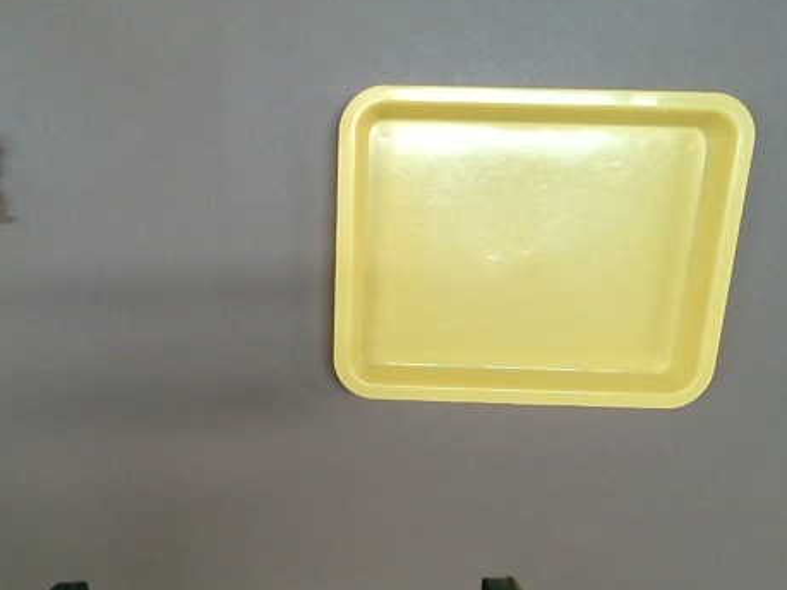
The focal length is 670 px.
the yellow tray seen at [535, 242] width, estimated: 333 millimetres
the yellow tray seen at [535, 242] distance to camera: 576 millimetres
